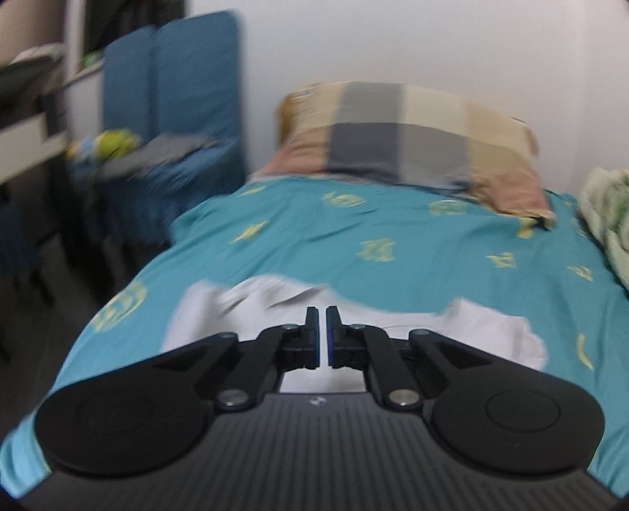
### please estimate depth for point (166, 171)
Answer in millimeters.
I'd estimate 679 millimeters.

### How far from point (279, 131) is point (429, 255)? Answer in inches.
My estimate is 25.6 inches.

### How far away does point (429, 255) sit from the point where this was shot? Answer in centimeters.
About 36.8 centimeters.

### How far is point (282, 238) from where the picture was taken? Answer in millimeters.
Roughly 401 millimeters.

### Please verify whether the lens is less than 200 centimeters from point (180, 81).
yes

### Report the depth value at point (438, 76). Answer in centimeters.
It's 74.5 centimeters away.

